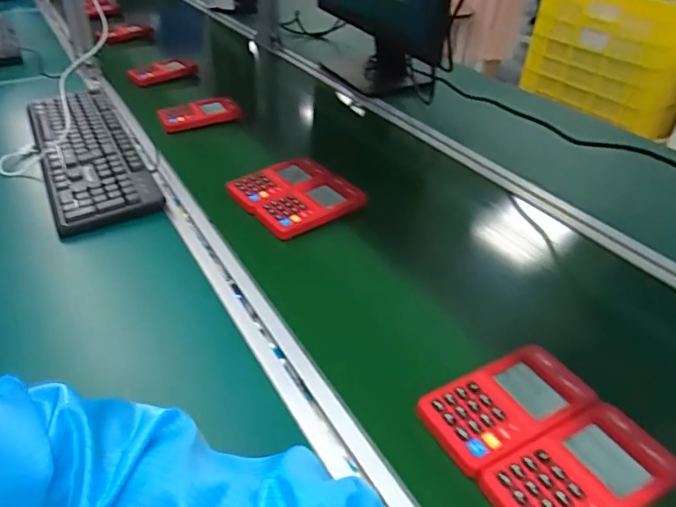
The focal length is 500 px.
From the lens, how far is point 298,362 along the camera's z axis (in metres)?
0.480

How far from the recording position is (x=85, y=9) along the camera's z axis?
140.0 centimetres

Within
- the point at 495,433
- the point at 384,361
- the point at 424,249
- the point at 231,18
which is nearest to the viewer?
the point at 495,433

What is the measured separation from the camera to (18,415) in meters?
0.266

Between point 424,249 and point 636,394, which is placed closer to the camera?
point 636,394

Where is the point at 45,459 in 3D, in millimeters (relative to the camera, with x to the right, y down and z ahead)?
(-157, 111, 257)

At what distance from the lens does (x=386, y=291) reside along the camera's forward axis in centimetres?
126.7

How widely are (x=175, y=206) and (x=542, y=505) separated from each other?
1.780 ft

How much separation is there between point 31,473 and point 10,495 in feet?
0.043

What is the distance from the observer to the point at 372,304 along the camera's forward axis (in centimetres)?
131.9

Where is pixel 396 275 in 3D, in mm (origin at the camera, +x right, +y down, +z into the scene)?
(131, 51, 1208)

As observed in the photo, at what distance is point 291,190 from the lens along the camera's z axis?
683 millimetres

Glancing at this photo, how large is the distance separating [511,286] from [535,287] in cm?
4.6

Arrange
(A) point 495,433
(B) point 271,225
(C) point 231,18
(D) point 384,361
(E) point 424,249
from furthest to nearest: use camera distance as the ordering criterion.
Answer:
(C) point 231,18 > (D) point 384,361 > (E) point 424,249 > (B) point 271,225 > (A) point 495,433

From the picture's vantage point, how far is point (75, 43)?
1399 mm

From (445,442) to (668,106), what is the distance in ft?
4.680

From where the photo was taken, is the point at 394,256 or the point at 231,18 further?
the point at 231,18

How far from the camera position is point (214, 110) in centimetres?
91.4

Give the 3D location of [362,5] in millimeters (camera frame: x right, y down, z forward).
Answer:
(41, -449, 914)

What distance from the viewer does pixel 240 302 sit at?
54.5cm

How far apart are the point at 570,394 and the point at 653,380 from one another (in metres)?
0.567

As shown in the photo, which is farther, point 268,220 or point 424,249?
point 424,249

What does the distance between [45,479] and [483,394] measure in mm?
332
